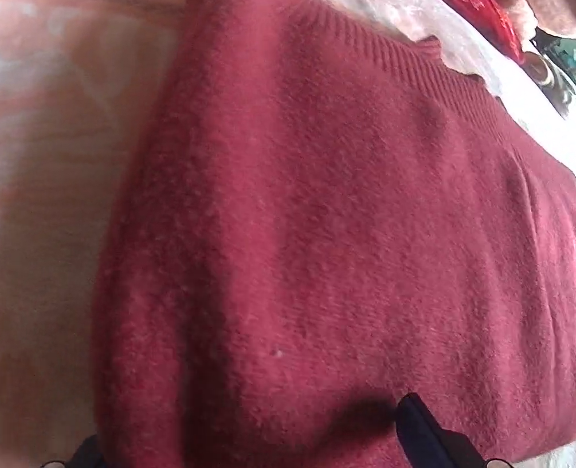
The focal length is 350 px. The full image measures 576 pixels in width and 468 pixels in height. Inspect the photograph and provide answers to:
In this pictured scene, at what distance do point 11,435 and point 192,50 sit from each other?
0.151 metres

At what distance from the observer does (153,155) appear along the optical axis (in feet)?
0.326

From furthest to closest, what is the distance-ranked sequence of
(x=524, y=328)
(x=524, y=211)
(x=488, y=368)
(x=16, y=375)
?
(x=524, y=211)
(x=524, y=328)
(x=488, y=368)
(x=16, y=375)

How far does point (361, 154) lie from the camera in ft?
0.471

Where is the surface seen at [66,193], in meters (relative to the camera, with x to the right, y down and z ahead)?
(-0.082, -0.019, 0.114)

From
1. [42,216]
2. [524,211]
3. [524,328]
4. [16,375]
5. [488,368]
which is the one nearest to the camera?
[16,375]

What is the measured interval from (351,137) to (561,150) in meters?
0.493

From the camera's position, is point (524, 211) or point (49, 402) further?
point (524, 211)

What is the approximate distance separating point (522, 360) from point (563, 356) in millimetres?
62

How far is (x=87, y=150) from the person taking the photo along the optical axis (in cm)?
12.4

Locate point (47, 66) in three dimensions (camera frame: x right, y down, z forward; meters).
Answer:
(-0.116, -0.092, 0.133)

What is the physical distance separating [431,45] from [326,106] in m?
0.197

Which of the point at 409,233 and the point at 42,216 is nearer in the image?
the point at 42,216

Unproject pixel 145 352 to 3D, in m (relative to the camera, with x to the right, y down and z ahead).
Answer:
(-0.037, 0.029, 0.082)

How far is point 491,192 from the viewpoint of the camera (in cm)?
18.3

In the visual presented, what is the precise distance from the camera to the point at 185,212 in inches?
3.76

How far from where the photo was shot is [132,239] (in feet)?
0.299

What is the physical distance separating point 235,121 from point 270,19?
0.080 metres

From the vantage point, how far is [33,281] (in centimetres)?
9.7

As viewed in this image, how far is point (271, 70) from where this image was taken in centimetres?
13.8

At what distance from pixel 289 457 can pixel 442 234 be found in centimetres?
11.3

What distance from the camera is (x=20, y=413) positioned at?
0.257 feet

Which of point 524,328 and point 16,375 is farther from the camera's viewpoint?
point 524,328
